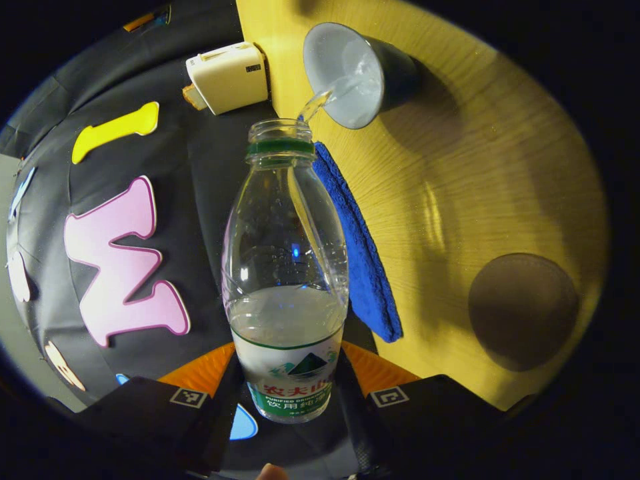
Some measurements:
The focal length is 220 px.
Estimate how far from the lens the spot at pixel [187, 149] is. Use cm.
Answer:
37.7
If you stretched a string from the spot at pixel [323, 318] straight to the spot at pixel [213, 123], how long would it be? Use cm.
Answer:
54.8
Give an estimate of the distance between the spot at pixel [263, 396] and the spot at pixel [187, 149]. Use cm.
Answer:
51.4
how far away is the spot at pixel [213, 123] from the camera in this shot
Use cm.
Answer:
40.8
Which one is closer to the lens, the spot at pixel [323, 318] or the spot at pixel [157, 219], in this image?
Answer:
spot at pixel [323, 318]
